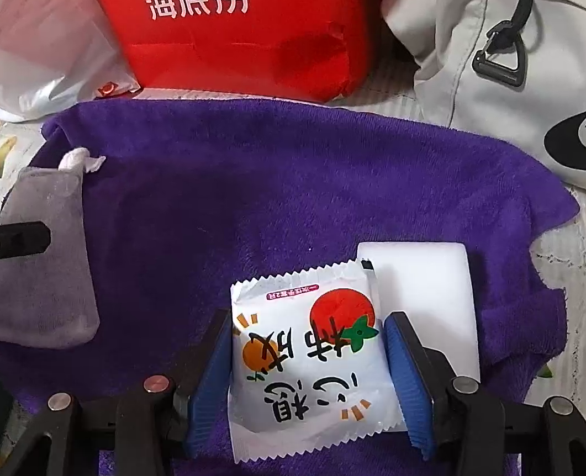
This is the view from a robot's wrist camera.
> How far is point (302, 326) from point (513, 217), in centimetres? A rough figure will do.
11 cm
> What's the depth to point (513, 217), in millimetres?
140 mm
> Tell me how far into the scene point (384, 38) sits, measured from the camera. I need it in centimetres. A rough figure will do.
24 cm
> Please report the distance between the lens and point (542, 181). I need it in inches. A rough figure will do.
6 in
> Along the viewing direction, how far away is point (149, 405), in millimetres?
68 mm
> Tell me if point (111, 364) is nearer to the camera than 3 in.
no
